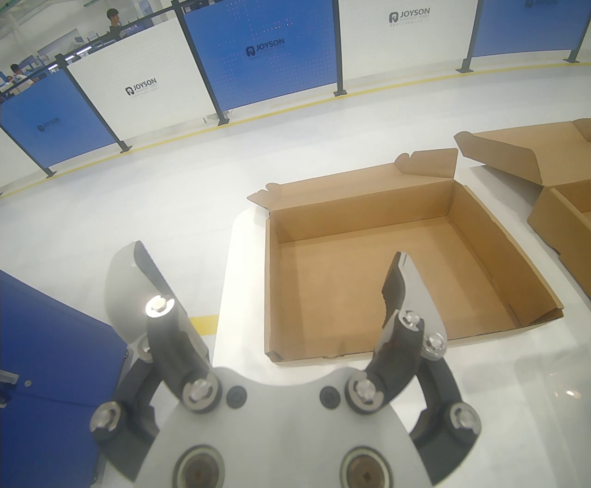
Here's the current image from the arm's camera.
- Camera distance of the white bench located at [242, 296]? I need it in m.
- That's 0.36 m.
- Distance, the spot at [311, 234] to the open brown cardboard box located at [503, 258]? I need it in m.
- Best guess: 0.27 m.
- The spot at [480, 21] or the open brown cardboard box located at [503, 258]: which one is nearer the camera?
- That would be the open brown cardboard box located at [503, 258].
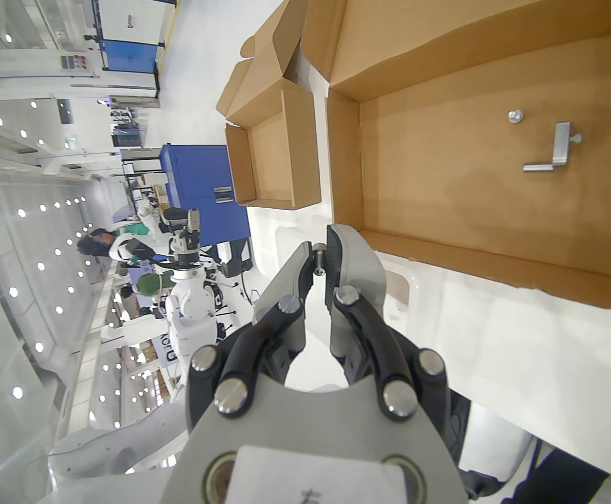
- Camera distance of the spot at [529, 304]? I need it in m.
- That's 0.24 m.
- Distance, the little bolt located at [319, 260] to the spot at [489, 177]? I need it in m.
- Best guess: 0.24 m.
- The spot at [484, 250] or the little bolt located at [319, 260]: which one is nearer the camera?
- That would be the little bolt located at [319, 260].
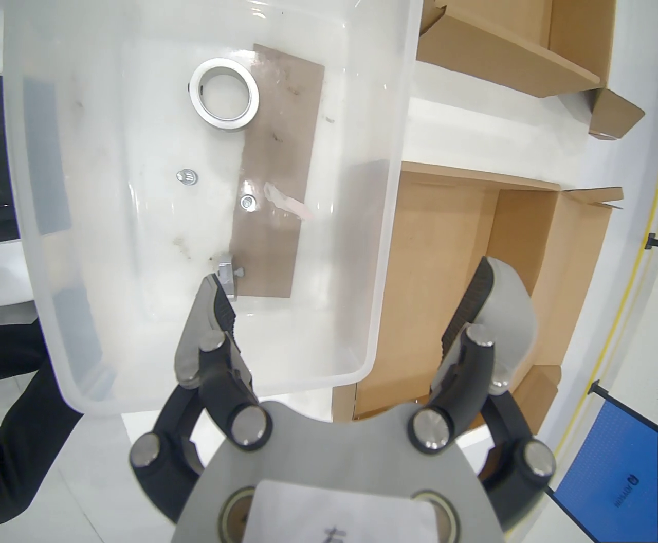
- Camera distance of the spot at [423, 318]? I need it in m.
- That's 0.32 m.
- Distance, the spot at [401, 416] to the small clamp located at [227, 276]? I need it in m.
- Best guess: 0.20 m.
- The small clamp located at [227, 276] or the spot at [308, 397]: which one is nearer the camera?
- That would be the small clamp located at [227, 276].
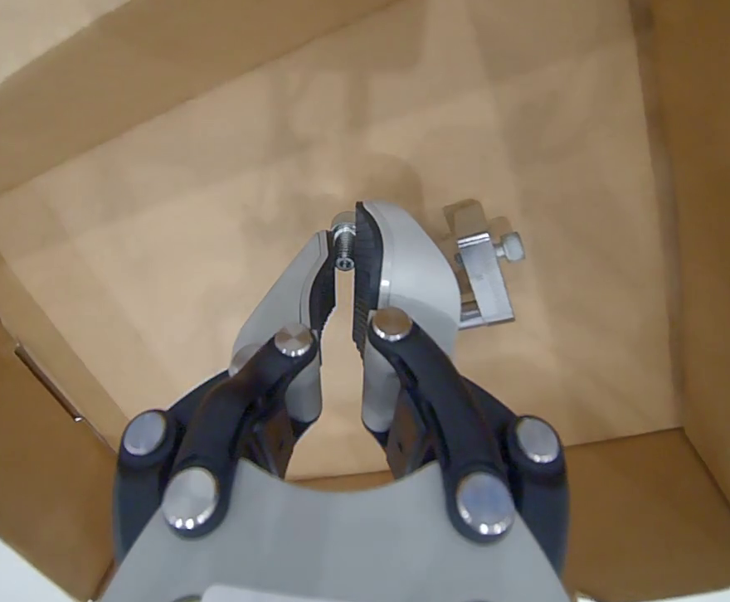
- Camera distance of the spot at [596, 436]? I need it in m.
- That's 0.19 m.
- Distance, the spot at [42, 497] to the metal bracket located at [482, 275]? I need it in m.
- Best guess: 0.24 m.
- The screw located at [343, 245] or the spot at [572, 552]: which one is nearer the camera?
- That would be the screw located at [343, 245].
